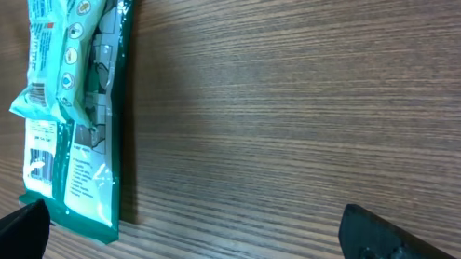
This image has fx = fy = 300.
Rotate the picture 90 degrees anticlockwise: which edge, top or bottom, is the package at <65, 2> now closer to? bottom
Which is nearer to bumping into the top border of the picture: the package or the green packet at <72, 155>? the package
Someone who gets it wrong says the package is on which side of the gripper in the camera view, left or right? right
